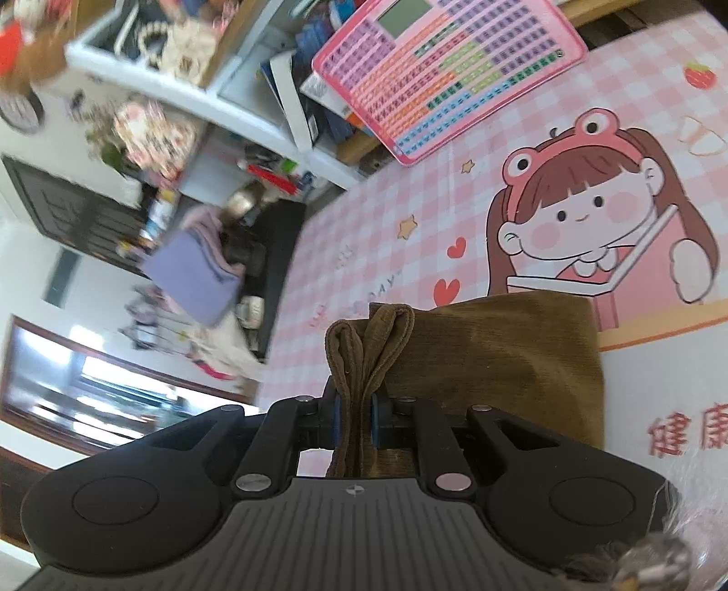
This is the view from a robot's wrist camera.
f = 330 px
For this image, determine the depth of the pink keyboard-like toy board at (450, 68). I need it in centimetres.
=> approximately 32.8 centimetres
Need depth of pixel (529, 477) from the camera. I need it in centimetres.
=> approximately 5.4 centimetres
Of pixel (523, 469) and pixel (419, 64), is the latter farther from the camera? Write 1 for yes and 0 for no.
=> 1
Of pixel (306, 353) and pixel (625, 256), which one is farther from the camera?
=> pixel (306, 353)
Camera-to-pixel (123, 314) range, in centimetres?
=> approximately 219.6 centimetres
What's the distance to pixel (613, 117) from the camera position, in centimetres?
=> approximately 20.8 centimetres
What's the 3D distance the pink keyboard-like toy board at (450, 68) to pixel (529, 477), in centimetres?
=> approximately 42.9 centimetres
